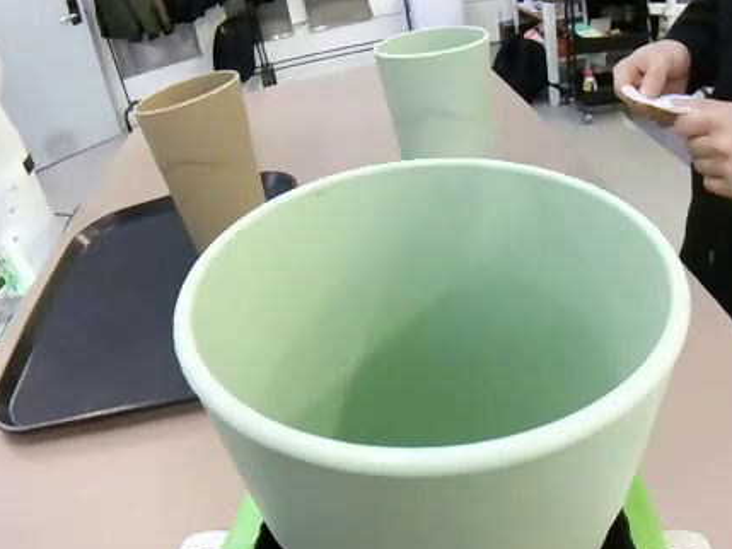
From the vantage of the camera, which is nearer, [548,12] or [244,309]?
[244,309]

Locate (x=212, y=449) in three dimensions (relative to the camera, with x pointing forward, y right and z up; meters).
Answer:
(0.364, -0.096, -0.106)

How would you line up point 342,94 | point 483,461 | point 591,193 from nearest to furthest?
1. point 483,461
2. point 591,193
3. point 342,94

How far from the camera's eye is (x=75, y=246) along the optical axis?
2.078ft

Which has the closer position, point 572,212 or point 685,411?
point 572,212

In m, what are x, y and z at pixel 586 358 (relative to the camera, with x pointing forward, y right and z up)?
(0.118, 0.044, -0.017)

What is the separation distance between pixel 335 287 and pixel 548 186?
0.048 m

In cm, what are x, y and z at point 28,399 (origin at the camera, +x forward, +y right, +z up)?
(43.8, -27.2, -9.5)

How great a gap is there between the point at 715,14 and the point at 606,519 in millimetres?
662

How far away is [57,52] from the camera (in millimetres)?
3800

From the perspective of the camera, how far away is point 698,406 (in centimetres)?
30.8

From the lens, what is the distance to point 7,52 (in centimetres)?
371.3

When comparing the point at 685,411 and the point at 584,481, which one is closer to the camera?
the point at 584,481

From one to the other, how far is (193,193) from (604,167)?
2.275 meters

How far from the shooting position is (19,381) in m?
0.463

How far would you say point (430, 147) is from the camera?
1.481 feet

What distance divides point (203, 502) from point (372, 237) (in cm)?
26.2

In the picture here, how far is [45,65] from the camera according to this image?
382.9 centimetres

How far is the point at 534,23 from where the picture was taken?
10.358 feet

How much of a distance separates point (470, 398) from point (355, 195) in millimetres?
58

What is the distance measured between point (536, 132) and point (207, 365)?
62.4cm

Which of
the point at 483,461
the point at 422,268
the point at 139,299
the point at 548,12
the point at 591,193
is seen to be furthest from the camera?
the point at 548,12

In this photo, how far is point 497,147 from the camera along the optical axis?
633mm
